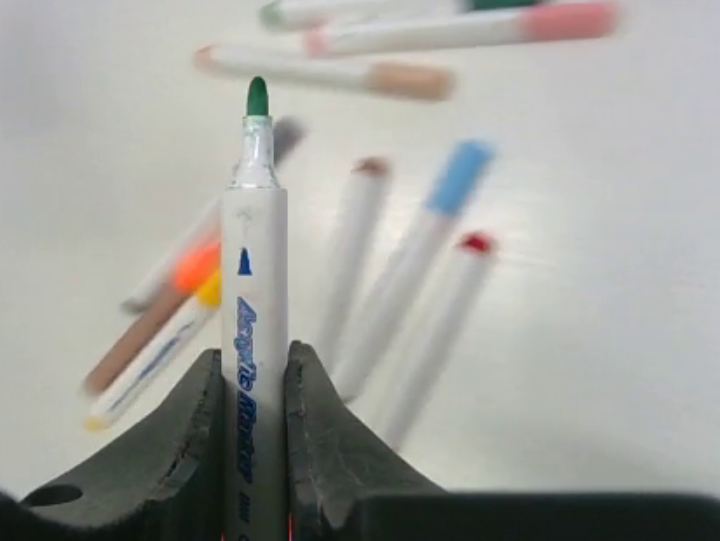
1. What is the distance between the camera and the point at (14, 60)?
I'd estimate 38.6 cm.
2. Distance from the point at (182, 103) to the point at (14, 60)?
Roughly 13.2 cm.
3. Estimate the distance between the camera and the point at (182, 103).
Somewhere near 33.7 cm.
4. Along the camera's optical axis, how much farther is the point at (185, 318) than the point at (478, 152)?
Just about 4.9 cm.
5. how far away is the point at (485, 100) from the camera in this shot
The camera is 28.0 cm from the point at (485, 100).
